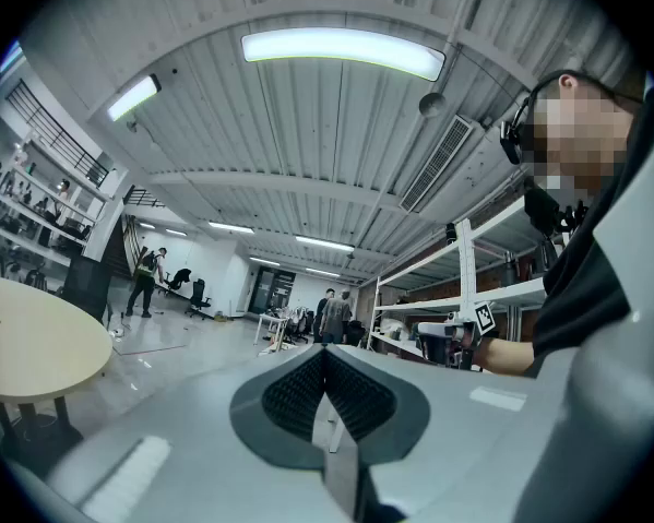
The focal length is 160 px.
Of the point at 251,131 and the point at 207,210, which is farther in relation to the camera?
the point at 207,210

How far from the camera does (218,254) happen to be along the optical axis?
16.178ft

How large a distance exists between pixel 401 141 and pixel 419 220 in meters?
1.455

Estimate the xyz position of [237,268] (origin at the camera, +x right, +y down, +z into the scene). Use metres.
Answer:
(-3.101, 0.224, 5.289)

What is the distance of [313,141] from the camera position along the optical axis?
160.6cm

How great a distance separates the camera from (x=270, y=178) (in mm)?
2146

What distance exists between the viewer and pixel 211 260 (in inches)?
191.38

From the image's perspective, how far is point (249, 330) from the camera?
4744 mm

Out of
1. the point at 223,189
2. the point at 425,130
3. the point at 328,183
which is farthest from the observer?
the point at 223,189

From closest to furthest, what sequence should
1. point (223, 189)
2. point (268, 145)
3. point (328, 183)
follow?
point (268, 145)
point (328, 183)
point (223, 189)

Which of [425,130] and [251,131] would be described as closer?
[425,130]

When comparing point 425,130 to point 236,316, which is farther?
point 236,316

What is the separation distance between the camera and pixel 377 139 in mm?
1437

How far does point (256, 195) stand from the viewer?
9.099ft

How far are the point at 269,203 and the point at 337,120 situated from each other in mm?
2046

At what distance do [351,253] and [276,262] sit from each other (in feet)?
9.343

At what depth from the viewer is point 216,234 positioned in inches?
196.12

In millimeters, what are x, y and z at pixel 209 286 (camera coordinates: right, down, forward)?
(-3852, 819, 4673)

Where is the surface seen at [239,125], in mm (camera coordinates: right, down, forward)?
(-990, -1574, 1437)

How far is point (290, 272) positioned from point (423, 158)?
4.978 metres

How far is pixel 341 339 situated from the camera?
8.861 feet

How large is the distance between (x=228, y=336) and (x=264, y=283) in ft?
7.769

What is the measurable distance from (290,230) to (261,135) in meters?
2.444
